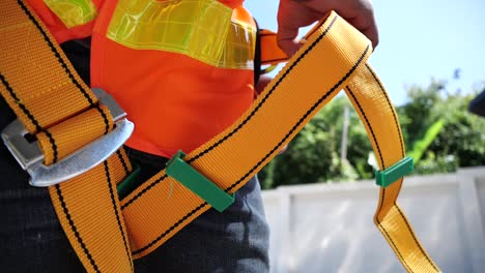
Q1. Estimate the camera's range to point [152, 216]. Answer in a sentence.
A1. In this image, the depth of point [152, 216] is roughly 56.2 centimetres.

Q2. depth from camera for the green plastic buckle located at [198, 183]
Answer in a sentence.
A2. From where the picture was taken, the green plastic buckle located at [198, 183] is about 55.4 centimetres away.

Q3. Give me the depth of point [172, 142]. Answer in a sentence.
A3. From the look of it, point [172, 142] is 58.1 centimetres from the camera.

Q4. Tell me the distance from the camera to point [13, 188]. Answer in a sentence.
A4. The picture puts point [13, 188] at a depth of 51.0 centimetres.

